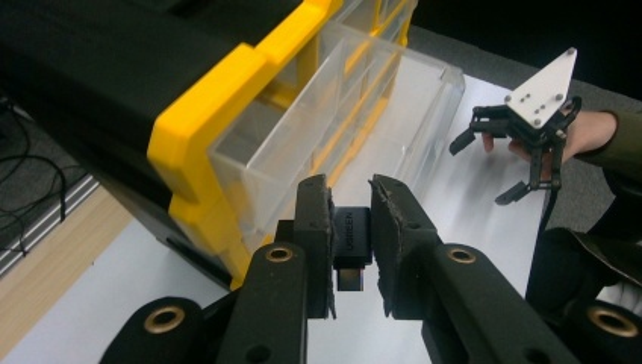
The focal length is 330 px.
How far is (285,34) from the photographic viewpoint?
0.591 feet

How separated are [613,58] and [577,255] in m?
1.13

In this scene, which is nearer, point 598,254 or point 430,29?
point 598,254

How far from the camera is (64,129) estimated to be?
19.1 centimetres

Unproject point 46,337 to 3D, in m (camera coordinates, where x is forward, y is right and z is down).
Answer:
(0.372, -0.313, 0.176)

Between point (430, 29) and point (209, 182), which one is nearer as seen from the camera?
point (209, 182)

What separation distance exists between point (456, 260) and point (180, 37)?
163mm

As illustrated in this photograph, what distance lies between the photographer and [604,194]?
4.163 feet

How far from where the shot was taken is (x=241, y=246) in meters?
0.24

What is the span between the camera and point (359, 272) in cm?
10.2

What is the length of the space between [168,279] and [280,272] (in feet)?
1.32

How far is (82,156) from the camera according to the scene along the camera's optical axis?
21.6 centimetres

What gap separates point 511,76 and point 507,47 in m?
0.13

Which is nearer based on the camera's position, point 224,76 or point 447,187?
point 224,76

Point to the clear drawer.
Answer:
(333, 129)

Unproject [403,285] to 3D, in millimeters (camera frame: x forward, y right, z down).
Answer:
(79, 20, 25)

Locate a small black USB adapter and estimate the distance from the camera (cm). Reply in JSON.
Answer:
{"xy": [352, 246], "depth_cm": 10.1}

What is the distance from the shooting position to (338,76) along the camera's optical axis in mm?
219

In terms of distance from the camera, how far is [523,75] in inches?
52.91
